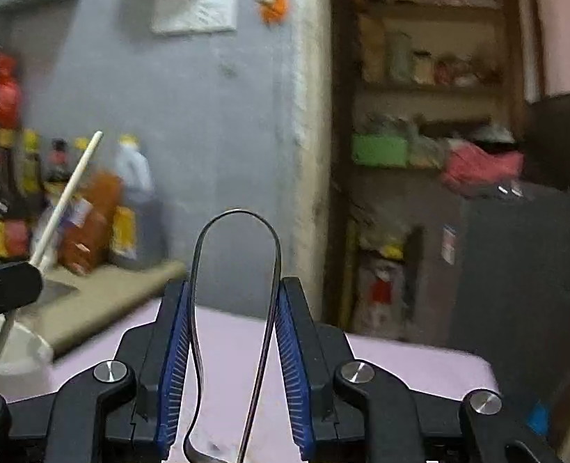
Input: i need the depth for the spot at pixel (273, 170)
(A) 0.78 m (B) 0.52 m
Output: A
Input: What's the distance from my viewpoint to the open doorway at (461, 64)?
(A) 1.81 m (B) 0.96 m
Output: A
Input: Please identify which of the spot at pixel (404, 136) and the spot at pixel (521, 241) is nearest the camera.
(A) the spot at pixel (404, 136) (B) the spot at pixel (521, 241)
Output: B
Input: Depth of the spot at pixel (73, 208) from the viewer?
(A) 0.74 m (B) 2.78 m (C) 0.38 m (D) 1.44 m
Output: A
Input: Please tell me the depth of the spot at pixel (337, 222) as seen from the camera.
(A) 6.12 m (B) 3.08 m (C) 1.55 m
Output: C
